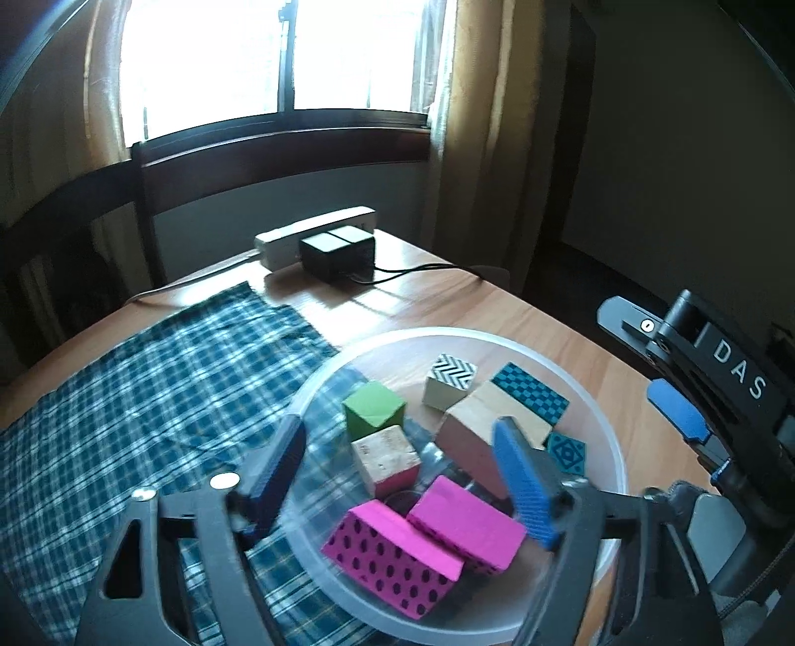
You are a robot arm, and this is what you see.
For the white power strip to be deleted by the crop, which half of the frame should be trimmed off, left or right? left
Using a heat-style depth colormap where near is light and far is dark, would the teal checkered block near <525, 389> or the black adapter be the lighter patch? Answer the black adapter or the teal checkered block near <525, 389>. the teal checkered block
Which side edge, left or right, could the white power strip reach only after the longer sideways trip? right
In a horizontally mirrored copy of this shot, the teal checkered block near <525, 389> sits on which side of the plain wooden block near <387, 460>, left or right? left
Would the black adapter need a longer hook than the teal checkered block near <525, 389> to pull it in to the camera? yes
